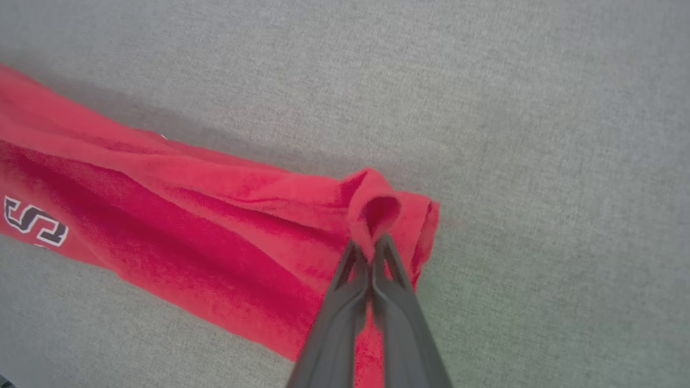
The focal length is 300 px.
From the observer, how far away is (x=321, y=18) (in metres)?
0.213

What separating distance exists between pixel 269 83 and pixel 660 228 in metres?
0.247

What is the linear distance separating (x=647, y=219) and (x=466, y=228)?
3.87 inches

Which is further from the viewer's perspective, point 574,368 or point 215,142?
point 215,142

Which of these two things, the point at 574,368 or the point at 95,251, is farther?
the point at 95,251

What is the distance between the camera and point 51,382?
0.697ft

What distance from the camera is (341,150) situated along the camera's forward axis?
0.186 m

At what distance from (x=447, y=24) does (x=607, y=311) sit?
0.196m

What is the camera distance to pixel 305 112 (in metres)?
0.195

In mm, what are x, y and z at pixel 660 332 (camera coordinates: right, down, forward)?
(162, 71, 139)

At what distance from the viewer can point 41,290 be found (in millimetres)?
221

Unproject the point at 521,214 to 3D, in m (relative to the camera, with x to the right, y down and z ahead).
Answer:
(0.098, 0.011, 0.161)

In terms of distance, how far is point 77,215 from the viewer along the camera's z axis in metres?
0.194

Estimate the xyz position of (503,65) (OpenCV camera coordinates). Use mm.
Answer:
(101, -82, 183)

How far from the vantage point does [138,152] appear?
18.9 centimetres

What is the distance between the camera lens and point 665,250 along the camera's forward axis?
0.146 meters

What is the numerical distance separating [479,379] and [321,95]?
0.612 ft

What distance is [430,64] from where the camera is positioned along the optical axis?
0.624ft

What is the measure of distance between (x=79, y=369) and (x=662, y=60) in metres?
0.436

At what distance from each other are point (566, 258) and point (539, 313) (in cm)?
3.3
